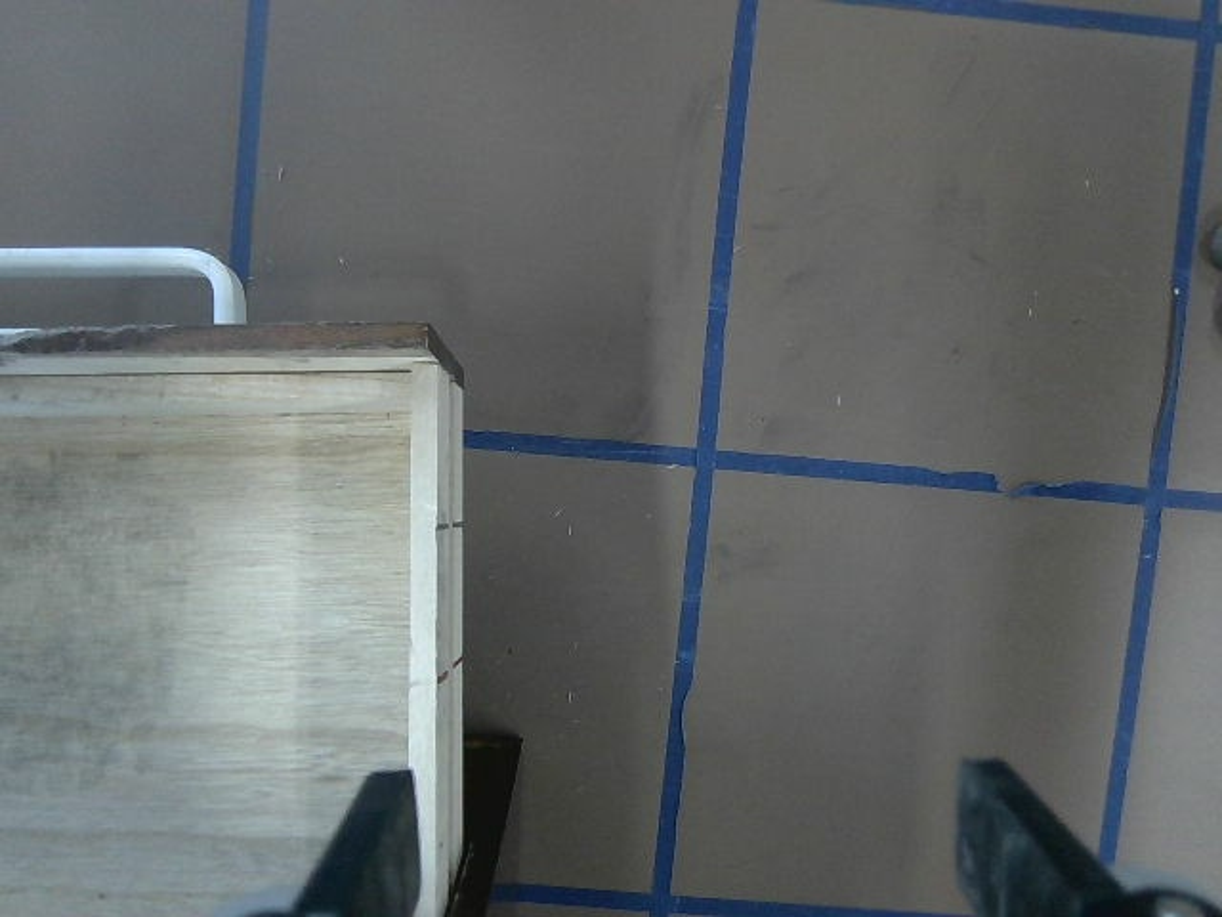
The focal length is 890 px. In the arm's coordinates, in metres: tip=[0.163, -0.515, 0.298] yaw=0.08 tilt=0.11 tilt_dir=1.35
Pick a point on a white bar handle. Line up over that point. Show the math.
White bar handle: pixel (20, 262)
Spot straight below the gripper: (626, 571)
Error right in the image ≈ -0.217 m
Error up in the image ≈ 0.133 m
Image right, in the arm's axes = (cos(yaw), sin(yaw)) = (cos(0.08), sin(0.08)) = (0.997, 0.080)
Image up, in the arm's axes = (-sin(yaw), cos(yaw)) = (-0.080, 0.997)
Move = error right · image right + error up · image up = -0.217 · (0.997, 0.080) + 0.133 · (-0.080, 0.997) = (-0.227, 0.115) m
Goal = tip + move = (0.163, -0.515) + (-0.227, 0.115) = (-0.064, -0.400) m
Distance to move = √((-0.227)² + 0.115²) = 0.254 m
Lined up before moving (within 0.02 m)? 0.254 ≥ 0.02, so no
